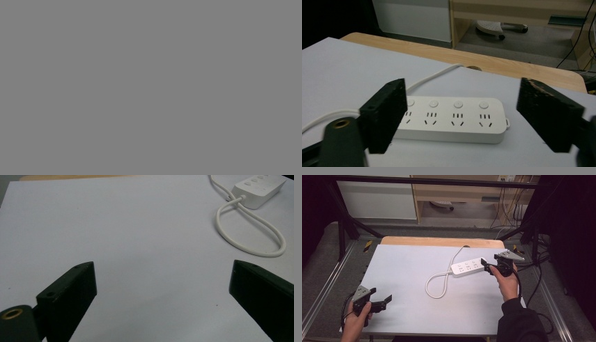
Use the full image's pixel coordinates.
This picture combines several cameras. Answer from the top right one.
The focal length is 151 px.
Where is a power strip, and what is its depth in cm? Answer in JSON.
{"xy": [451, 118], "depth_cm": 24.0}
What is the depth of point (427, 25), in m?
1.472
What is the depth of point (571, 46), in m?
1.485
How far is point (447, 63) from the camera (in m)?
0.426
